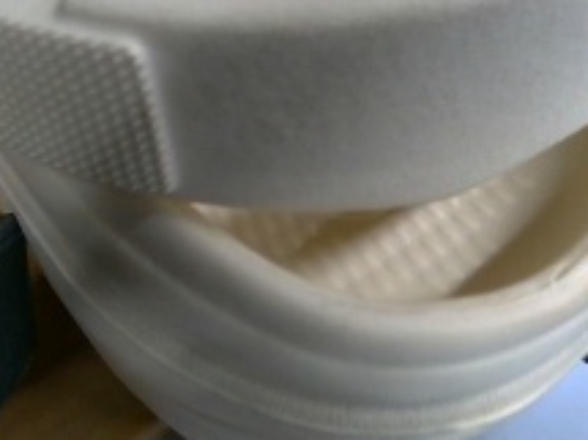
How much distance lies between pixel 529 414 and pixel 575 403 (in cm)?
1.0

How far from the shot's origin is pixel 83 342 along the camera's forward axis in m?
0.117

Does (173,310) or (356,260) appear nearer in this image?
(173,310)

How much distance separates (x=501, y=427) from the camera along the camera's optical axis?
0.120 m

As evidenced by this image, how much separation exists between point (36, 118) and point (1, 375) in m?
0.044

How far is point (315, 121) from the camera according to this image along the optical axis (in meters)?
0.053

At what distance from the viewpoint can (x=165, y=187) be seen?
0.057 meters

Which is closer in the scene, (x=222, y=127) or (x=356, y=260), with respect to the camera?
(x=222, y=127)

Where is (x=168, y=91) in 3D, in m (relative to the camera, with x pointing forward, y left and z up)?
(0.049, 0.011, 0.011)

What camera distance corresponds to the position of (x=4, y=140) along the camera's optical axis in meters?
0.059

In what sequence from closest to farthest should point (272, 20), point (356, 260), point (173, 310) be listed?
point (272, 20) → point (173, 310) → point (356, 260)

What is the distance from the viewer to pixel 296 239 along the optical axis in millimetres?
107

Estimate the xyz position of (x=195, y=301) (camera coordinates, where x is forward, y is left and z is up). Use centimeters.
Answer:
(6.6, 1.1, -0.9)

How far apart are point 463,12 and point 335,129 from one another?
1.4 cm

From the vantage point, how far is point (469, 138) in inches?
2.36

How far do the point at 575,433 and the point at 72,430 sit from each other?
0.318ft

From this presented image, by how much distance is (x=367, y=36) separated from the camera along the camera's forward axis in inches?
1.86

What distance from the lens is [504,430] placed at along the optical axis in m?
0.120

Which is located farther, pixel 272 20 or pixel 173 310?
pixel 173 310

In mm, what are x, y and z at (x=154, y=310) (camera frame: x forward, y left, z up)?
(69, 16, -10)

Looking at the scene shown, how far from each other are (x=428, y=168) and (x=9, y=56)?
41mm

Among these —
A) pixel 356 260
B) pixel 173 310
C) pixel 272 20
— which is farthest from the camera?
pixel 356 260
